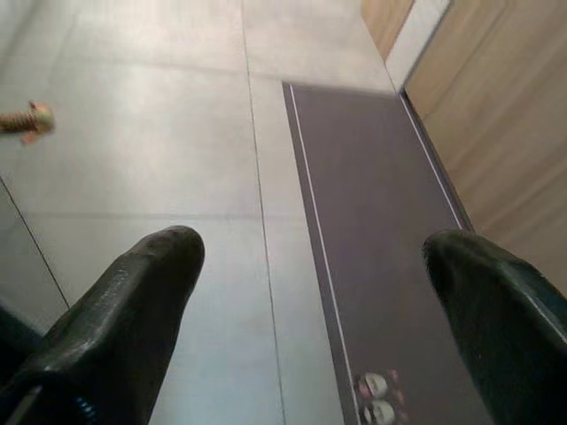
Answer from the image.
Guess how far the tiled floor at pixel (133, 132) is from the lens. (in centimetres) Roughly 99.0 cm
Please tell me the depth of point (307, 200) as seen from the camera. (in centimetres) Roughly 100.5 cm
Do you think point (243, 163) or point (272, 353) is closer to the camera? Point (272, 353)
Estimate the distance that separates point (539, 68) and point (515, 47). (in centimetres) Roughly 10.1 cm
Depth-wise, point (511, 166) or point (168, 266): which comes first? Point (168, 266)
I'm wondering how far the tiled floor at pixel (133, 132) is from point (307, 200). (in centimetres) Roughly 52.2 cm
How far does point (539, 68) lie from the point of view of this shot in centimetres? Roughly 86.0 cm
